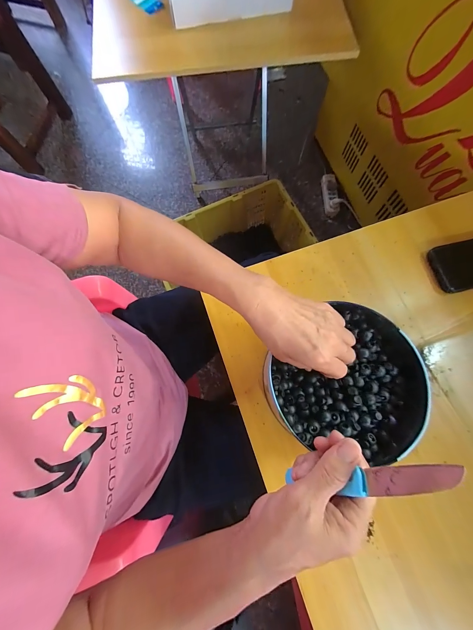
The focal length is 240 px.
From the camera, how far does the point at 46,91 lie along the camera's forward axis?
1.11 m

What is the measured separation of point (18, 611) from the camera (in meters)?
0.14

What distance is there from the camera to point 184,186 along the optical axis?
43.31 inches

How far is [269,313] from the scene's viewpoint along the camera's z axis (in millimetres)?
254

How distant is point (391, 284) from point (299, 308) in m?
0.23

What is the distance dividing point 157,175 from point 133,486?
4.052 feet

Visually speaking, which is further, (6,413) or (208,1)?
(208,1)

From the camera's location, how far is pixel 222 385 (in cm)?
88.1

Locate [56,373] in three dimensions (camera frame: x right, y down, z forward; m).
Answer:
(-0.138, 0.045, 0.187)

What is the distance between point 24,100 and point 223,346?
1.76 m

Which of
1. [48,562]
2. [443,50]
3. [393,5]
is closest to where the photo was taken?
[48,562]

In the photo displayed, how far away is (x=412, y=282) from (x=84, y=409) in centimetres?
47.5

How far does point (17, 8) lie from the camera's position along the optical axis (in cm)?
130.6

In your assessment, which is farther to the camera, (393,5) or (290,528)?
(393,5)

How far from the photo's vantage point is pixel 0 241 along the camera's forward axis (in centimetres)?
17.5

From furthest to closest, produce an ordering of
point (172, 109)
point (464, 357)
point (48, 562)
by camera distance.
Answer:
point (172, 109) > point (464, 357) > point (48, 562)

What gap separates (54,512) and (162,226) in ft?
0.91

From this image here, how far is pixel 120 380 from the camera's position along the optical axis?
0.840ft

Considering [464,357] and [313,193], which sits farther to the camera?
[313,193]

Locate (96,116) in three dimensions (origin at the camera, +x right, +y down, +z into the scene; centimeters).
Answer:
(-70.2, -99.6, 121.9)

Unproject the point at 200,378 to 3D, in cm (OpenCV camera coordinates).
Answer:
(-12.9, 22.9, 88.0)

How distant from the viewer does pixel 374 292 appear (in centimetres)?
39.5

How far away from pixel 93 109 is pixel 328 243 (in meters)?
1.50
